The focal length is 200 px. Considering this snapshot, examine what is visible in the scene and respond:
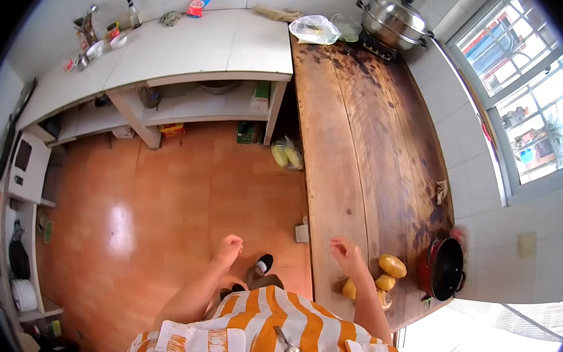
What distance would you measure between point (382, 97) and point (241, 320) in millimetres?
957

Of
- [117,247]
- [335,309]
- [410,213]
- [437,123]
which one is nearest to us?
[335,309]

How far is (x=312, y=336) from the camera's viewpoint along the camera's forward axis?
0.18 m

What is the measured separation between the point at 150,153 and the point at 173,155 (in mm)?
197

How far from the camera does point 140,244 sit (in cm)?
106.3

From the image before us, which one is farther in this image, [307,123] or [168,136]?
[168,136]

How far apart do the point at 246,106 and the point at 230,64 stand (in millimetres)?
400

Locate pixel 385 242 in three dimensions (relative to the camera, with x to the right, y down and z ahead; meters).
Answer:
(0.354, 0.218, 0.601)

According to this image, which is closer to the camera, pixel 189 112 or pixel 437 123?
pixel 437 123

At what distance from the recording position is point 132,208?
1.14 meters

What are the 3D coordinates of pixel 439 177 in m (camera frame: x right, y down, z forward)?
(0.745, -0.012, 0.752)

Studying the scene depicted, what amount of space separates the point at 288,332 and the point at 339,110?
72.1 cm

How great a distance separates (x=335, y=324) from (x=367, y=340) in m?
0.05

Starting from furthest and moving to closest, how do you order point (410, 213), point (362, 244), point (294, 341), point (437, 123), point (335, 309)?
point (437, 123) > point (410, 213) > point (362, 244) > point (335, 309) > point (294, 341)

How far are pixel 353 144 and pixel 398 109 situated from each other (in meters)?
0.37

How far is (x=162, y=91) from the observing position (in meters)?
0.99

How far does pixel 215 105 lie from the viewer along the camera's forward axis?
107.7cm

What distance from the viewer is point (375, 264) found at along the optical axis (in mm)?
559

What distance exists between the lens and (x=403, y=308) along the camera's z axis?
0.53 m

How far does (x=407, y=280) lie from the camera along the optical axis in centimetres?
57.1

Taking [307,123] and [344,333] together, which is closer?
[344,333]

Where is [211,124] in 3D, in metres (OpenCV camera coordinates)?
(-0.496, -0.369, 1.356)

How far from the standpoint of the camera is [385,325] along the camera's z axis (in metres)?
0.30
